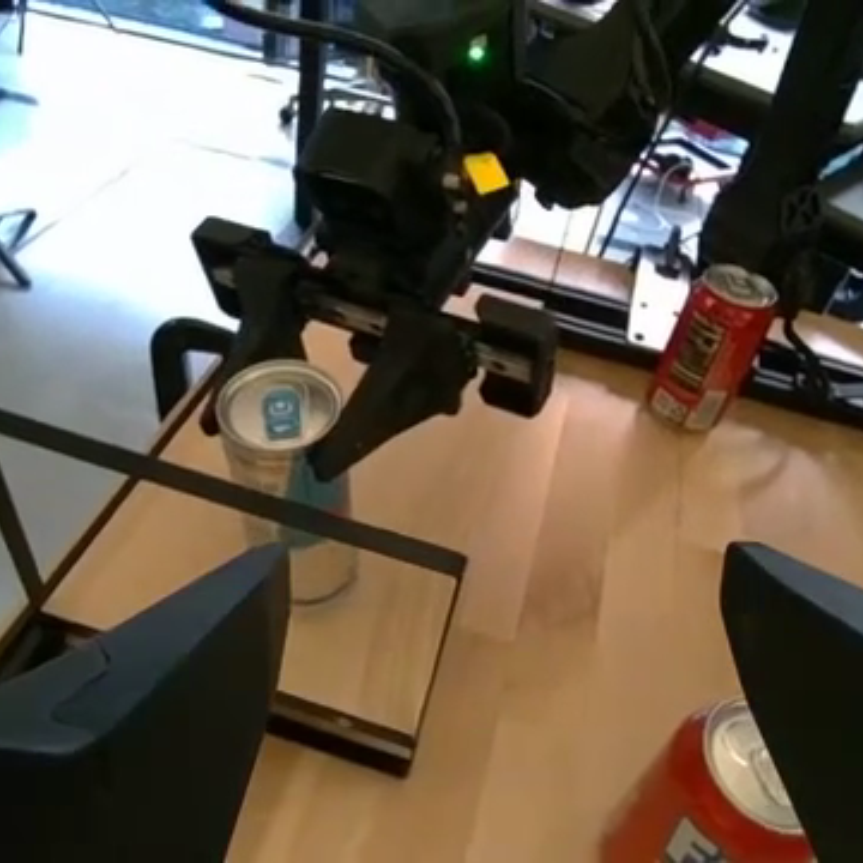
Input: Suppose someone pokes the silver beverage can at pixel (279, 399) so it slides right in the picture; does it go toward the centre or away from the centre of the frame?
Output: Toward the centre
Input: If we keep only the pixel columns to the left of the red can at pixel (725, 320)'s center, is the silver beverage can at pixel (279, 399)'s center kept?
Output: Yes
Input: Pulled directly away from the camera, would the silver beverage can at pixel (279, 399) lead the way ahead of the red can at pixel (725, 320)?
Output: No
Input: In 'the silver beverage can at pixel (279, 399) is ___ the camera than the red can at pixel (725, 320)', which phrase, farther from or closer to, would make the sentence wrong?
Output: Farther from
